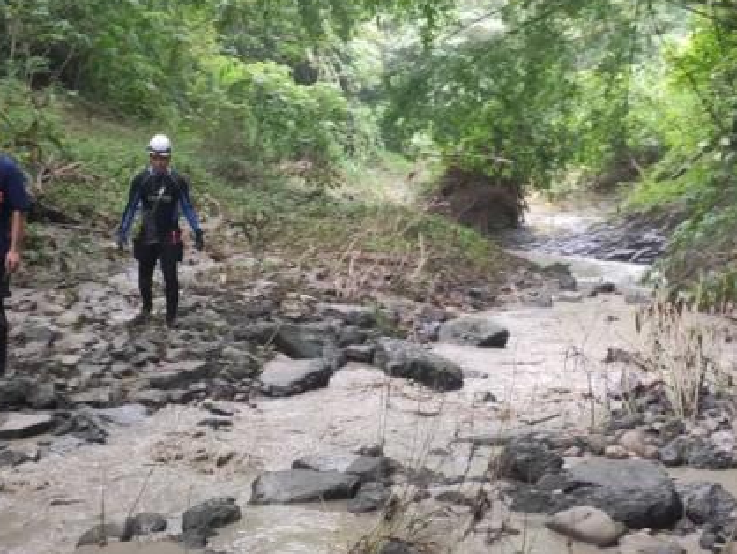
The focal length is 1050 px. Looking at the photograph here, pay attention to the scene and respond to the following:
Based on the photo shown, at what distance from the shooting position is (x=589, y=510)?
4.99 m

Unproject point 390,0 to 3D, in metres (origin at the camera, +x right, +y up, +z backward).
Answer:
(0.15, 1.95, -7.54)

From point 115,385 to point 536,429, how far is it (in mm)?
2991

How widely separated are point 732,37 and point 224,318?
7.77 m

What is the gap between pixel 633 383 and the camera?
7.83 m

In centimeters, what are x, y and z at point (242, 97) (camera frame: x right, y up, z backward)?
(-209, 294, -1737)

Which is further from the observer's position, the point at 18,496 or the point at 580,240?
the point at 580,240

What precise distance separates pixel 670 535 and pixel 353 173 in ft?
50.0

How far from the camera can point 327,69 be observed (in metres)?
19.5

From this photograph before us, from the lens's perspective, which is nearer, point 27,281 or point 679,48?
point 27,281

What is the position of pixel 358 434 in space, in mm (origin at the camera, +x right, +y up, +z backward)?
(-68, -1021, -6779)

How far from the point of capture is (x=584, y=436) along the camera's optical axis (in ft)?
21.6

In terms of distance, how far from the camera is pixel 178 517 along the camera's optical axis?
515 centimetres

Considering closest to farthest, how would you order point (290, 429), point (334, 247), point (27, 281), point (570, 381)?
point (290, 429) < point (570, 381) < point (27, 281) < point (334, 247)

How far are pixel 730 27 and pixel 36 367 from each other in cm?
961

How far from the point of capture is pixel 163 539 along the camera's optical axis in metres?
4.78

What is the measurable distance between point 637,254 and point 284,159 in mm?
7935

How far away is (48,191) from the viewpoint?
1210cm

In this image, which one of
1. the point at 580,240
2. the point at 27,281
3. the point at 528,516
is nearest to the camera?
the point at 528,516

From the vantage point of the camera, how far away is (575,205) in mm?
28236

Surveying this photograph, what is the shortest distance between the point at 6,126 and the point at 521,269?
10.3 metres

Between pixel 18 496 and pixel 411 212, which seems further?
pixel 411 212

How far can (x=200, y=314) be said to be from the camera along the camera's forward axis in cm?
1009
